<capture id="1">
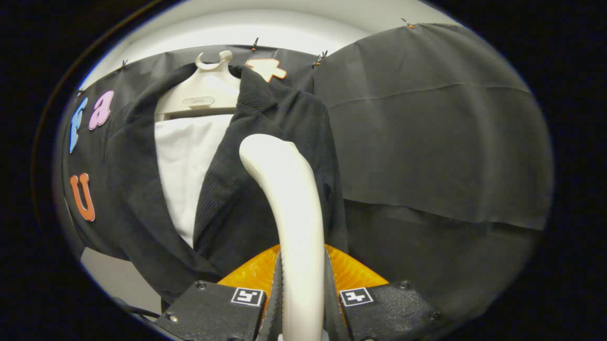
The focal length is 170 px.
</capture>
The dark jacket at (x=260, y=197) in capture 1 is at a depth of 19.1 centimeters.
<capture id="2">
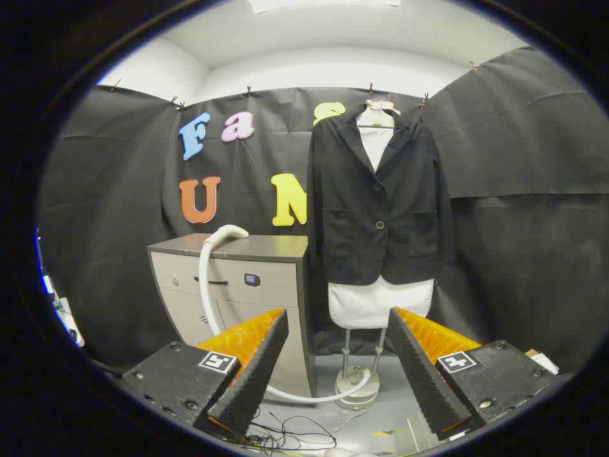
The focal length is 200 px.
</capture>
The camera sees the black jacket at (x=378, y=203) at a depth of 56.7 centimeters.
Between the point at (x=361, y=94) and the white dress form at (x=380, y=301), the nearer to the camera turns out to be the white dress form at (x=380, y=301).
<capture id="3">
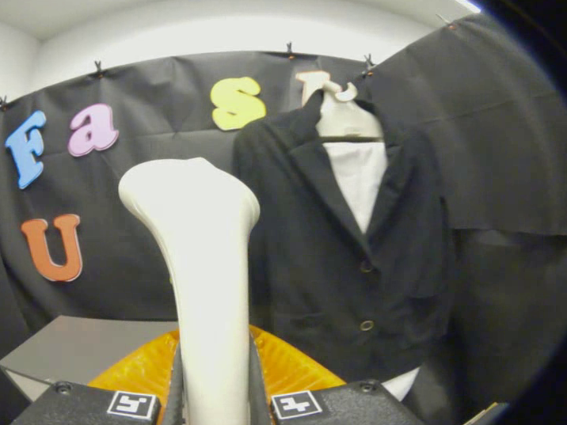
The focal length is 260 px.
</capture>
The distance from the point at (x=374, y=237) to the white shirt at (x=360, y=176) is 12.1 centimeters.
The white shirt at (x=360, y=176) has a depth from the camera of 43.3 centimeters.
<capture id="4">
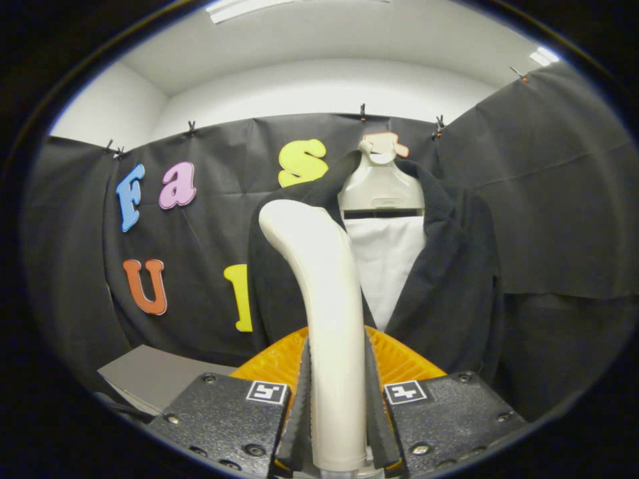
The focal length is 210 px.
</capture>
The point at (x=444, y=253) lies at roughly 25.7 centimeters from the camera.
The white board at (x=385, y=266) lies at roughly 28.4 centimeters from the camera.
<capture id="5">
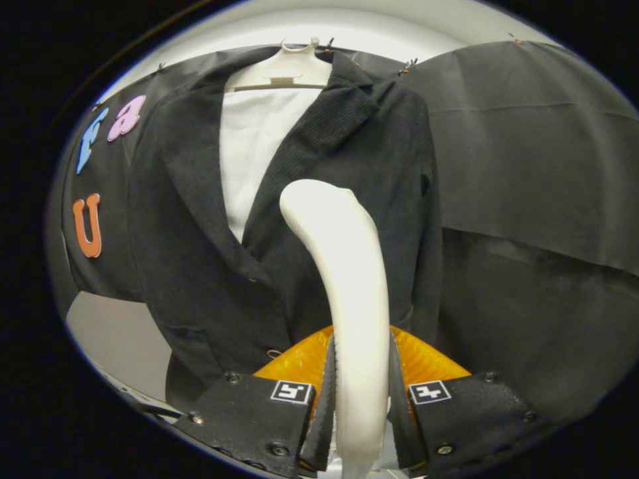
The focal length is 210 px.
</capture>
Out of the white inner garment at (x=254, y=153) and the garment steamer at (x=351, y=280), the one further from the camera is the white inner garment.
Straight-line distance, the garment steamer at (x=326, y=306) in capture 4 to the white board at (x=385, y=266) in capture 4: 19.8 centimeters.
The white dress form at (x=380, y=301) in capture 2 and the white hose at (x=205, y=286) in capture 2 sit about 50.6 centimeters from each other.
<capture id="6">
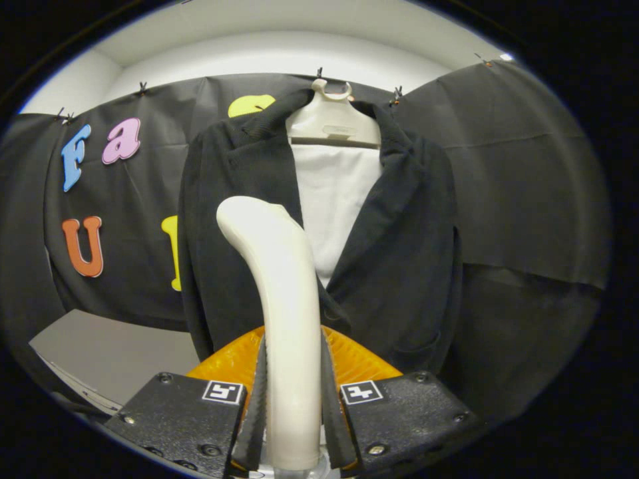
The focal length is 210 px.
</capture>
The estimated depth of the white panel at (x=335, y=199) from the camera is 25.2 centimeters.
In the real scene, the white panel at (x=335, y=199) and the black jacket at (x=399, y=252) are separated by 10.8 centimeters, point to point.
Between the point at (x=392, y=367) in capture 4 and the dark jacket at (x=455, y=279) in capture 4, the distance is 24.3 centimeters.
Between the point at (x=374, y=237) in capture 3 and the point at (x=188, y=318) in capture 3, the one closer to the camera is the point at (x=188, y=318) in capture 3.
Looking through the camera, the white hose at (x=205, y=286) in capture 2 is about 44.8 centimeters away.
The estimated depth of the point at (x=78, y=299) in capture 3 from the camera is 70.4 centimeters.
